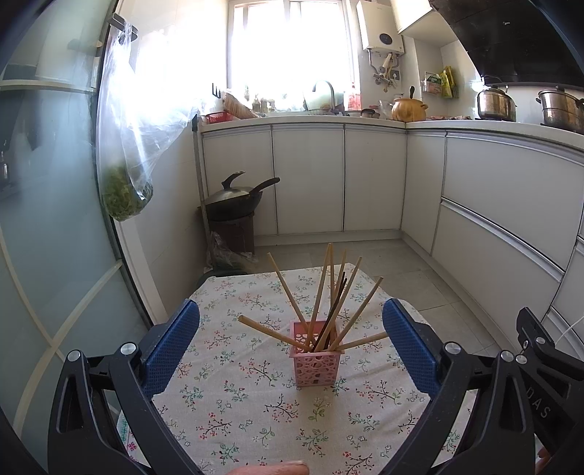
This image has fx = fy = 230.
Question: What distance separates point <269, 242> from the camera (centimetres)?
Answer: Roughly 139.6 cm.

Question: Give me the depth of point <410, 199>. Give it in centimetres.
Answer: About 121.7 cm.

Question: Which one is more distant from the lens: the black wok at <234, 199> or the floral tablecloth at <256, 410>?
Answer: Farther: the black wok

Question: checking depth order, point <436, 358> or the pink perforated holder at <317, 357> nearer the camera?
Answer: It's point <436, 358>.

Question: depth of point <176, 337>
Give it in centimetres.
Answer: It's roughly 8.3 cm from the lens.

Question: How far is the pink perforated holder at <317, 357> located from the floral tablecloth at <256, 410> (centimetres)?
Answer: About 14.1 cm, straight-line.

